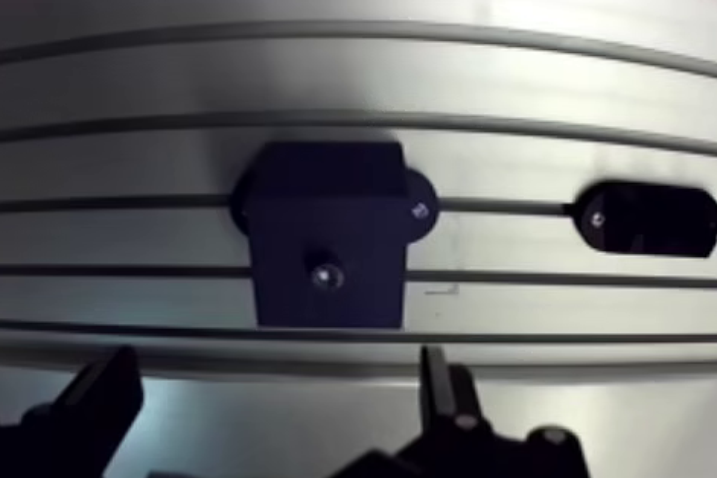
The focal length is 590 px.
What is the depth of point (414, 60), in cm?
28.4
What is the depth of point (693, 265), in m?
0.36
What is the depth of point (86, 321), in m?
0.38
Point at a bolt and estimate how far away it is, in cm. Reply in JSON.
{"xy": [328, 274], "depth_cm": 27.4}
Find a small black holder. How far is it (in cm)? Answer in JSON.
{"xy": [331, 204], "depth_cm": 25.8}
